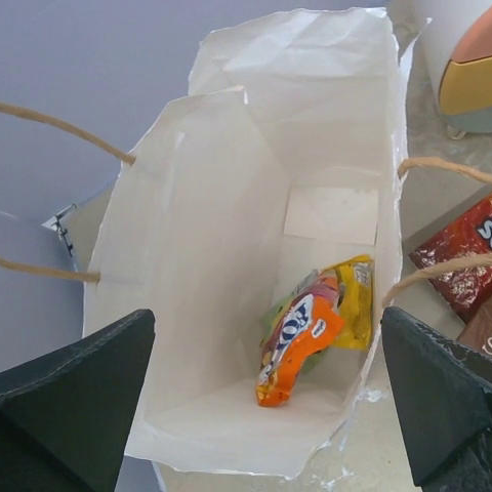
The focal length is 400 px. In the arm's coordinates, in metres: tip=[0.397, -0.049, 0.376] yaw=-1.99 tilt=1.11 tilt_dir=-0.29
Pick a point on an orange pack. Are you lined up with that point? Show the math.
Orange pack: at (310, 325)
Where the gripper would land if it went straight down: (351, 343)
Error right in the image ≈ -0.028 m
Error up in the image ≈ 0.014 m
Image right, in the arm's axes = (cos(yaw), sin(yaw)) = (cos(-1.99), sin(-1.99)) = (-0.407, -0.913)
Image up, in the arm's axes = (-sin(yaw), cos(yaw)) = (0.913, -0.407)
Move = error right × image right + error up × image up = -0.028 × (-0.407, -0.913) + 0.014 × (0.913, -0.407) = (0.024, 0.020) m
New position = tip + move = (0.397, -0.049) + (0.024, 0.020) = (0.421, -0.029) m
Length of the move = √(0.024² + 0.020²) = 0.031 m
Lined up (within 0.02 m)? 0.031 ≥ 0.02, so no
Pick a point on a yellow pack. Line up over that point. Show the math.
Yellow pack: at (353, 272)
Where the gripper would land if it went straight down: (351, 343)
Error right in the image ≈ 0.004 m
Error up in the image ≈ 0.083 m
Image right, in the arm's axes = (cos(yaw), sin(yaw)) = (cos(-1.99), sin(-1.99)) = (-0.407, -0.913)
Image up, in the arm's axes = (-sin(yaw), cos(yaw)) = (0.913, -0.407)
Move = error right × image right + error up × image up = 0.004 × (-0.407, -0.913) + 0.083 × (0.913, -0.407) = (0.074, -0.037) m
New position = tip + move = (0.397, -0.049) + (0.074, -0.037) = (0.471, -0.086) m
Length of the move = √(0.074² + (-0.037)²) = 0.083 m
Lined up before moving (within 0.02 m)? 0.083 ≥ 0.02, so no
